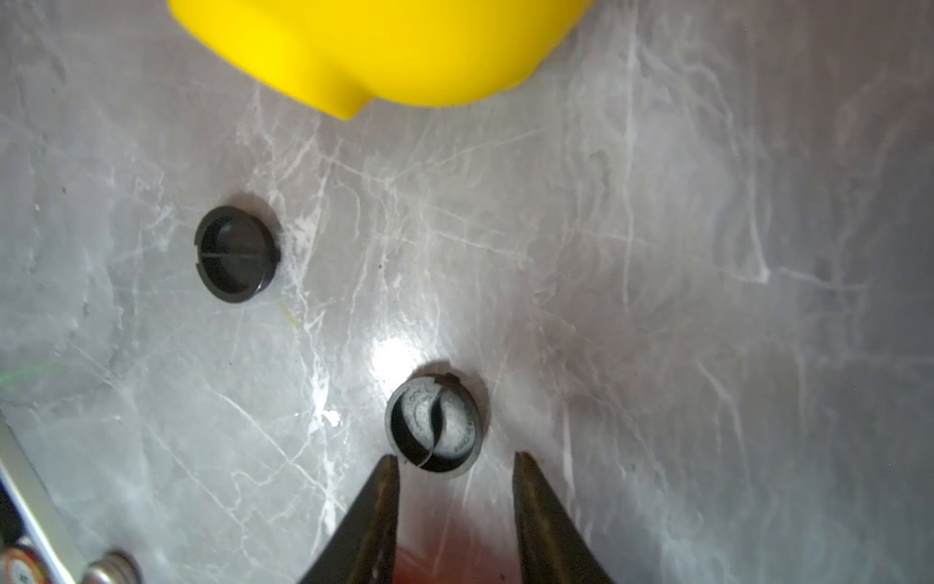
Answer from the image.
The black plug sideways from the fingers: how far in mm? left by 10
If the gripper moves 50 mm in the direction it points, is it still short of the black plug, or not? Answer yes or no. no
